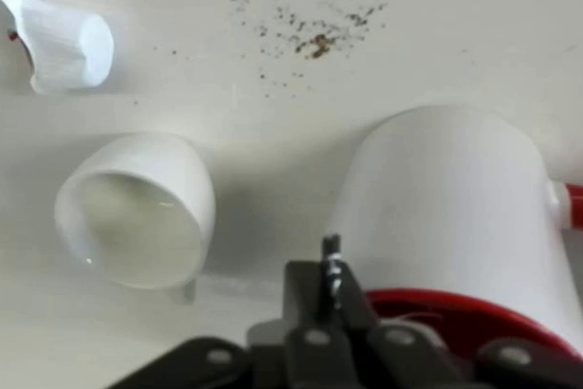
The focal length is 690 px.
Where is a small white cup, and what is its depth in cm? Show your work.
Pixel: (184, 175)
Endpoints: (58, 193), (214, 224)
Apparent span = √((214 - 58)² + (224 - 193)²) = 159 px
True span ≈ 6.1 cm
Depth = focal length · true span / apparent span = 690 · 6.1 / 159 = 26.5 cm
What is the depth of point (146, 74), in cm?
28.1
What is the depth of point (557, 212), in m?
0.233
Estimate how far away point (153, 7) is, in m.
0.261
